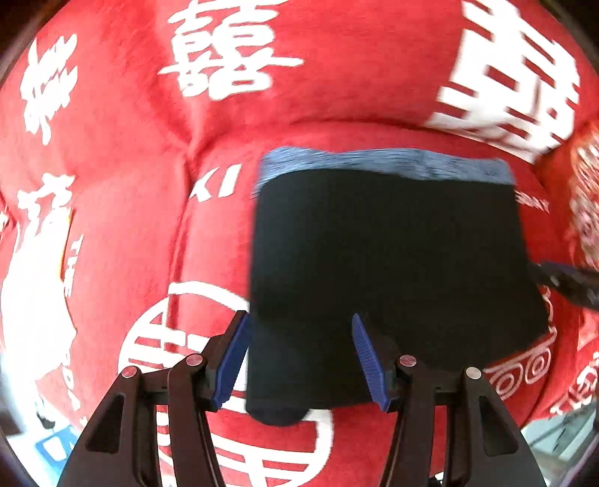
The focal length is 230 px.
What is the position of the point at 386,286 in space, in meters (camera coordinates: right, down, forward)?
(0.053, 0.020, 0.136)

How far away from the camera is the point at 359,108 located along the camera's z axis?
23.3 cm

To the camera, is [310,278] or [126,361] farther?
[126,361]

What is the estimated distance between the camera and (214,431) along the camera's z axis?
0.178 m

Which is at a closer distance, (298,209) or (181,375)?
(181,375)

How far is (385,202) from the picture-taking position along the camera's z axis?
5.93 inches

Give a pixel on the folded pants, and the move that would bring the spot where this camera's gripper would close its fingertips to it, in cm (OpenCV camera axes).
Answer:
(389, 270), offset (5.6, -2.5, 0.8)

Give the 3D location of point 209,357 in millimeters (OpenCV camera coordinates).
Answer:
(-35, 39, 77)

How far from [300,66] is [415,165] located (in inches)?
6.06

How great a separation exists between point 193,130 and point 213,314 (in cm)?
23.9

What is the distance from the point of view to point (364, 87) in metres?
0.202

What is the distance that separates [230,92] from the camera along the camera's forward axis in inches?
7.99

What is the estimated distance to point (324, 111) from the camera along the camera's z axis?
242mm

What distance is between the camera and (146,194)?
28.1cm

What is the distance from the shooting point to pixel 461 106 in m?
0.199

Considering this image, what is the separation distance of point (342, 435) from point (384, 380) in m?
0.160

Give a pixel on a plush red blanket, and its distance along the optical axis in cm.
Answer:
(124,225), 26.2 cm

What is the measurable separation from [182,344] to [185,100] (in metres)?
0.295

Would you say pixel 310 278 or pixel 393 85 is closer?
pixel 310 278
